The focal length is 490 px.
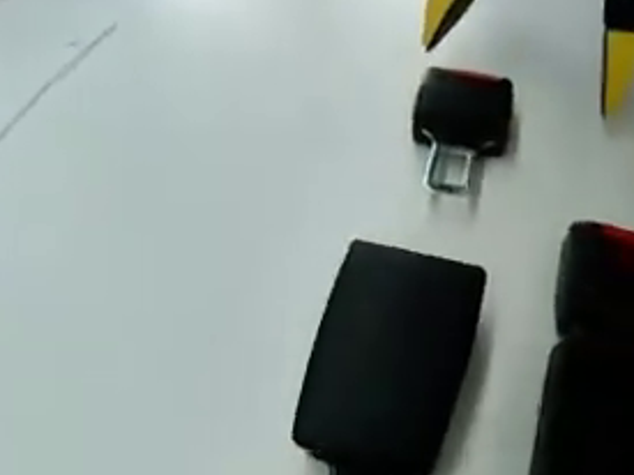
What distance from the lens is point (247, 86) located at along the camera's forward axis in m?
0.303

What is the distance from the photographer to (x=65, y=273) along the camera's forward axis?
229 millimetres

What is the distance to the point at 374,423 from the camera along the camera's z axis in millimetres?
140

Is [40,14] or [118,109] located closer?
[118,109]

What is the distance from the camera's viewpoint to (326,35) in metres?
0.332

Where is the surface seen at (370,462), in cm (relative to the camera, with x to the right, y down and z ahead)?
(1.5, 6.9, 13.8)

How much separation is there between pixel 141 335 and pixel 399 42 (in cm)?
24.8

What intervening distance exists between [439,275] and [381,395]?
0.151 ft

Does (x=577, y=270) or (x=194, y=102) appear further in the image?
(x=194, y=102)

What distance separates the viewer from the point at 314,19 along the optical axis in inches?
13.87

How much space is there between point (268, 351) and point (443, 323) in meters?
0.071

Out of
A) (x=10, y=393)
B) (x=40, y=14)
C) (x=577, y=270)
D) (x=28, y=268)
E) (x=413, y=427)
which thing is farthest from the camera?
(x=40, y=14)

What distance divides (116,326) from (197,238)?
0.056m

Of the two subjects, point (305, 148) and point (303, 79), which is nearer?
point (305, 148)

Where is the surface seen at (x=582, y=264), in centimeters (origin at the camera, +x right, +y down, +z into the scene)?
(9.7, 0.8, 16.1)

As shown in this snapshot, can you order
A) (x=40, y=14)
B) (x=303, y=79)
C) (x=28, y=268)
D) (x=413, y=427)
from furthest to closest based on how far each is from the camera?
(x=40, y=14), (x=303, y=79), (x=28, y=268), (x=413, y=427)

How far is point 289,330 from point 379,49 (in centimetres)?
21.0

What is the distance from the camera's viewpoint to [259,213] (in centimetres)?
23.2

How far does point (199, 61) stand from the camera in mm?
335

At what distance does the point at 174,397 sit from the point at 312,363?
6.5 centimetres

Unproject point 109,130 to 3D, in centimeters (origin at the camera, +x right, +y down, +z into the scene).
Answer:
(-13.8, -7.4, 30.0)

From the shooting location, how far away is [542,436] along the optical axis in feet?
0.419

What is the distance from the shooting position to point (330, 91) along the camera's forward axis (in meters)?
0.287
